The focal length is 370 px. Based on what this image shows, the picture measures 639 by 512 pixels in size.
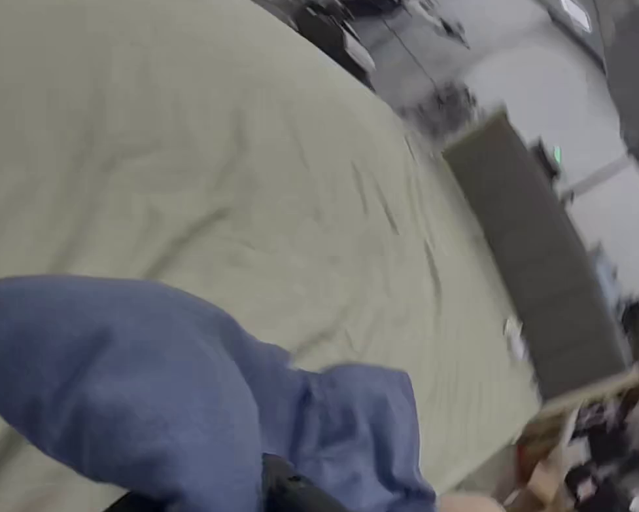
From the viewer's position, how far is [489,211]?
1412 mm

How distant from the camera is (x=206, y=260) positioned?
297 millimetres

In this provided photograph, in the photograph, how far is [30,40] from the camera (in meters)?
0.265

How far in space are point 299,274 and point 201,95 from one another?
0.851 ft

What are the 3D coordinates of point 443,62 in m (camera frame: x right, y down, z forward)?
(1.114, -1.628, 2.846)

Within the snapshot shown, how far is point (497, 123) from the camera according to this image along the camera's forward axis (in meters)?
1.450

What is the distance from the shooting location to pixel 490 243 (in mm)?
1382

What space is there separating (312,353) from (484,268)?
3.184ft

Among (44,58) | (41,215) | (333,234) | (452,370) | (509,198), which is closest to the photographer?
(41,215)

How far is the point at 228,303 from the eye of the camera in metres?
0.292

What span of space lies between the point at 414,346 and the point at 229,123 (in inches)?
15.03

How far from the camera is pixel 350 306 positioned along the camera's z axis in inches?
16.82

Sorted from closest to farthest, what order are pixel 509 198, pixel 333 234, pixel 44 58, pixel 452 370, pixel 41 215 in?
pixel 41 215, pixel 44 58, pixel 333 234, pixel 452 370, pixel 509 198

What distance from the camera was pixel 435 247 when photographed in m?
0.811

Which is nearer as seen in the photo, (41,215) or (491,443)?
(41,215)

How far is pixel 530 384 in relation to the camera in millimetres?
1037

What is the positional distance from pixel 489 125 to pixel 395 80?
199.7cm

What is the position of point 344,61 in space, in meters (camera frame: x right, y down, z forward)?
(0.241, -1.433, 2.551)

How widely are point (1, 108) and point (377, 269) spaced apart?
481mm

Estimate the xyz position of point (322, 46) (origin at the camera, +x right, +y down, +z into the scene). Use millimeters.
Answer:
(85, -1501, 2439)

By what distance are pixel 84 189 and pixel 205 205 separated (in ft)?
0.374

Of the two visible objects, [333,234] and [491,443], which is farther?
[491,443]

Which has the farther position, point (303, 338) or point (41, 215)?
point (303, 338)
